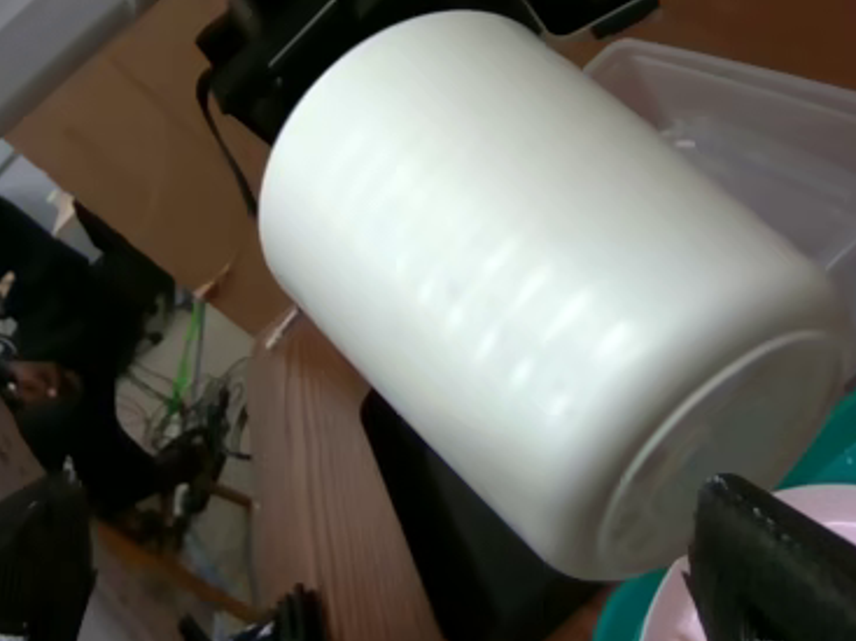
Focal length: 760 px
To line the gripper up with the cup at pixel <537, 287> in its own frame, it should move 20 millimetres to the right and 22 millimetres up.
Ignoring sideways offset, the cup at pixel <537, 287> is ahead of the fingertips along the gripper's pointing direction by 19 millimetres.
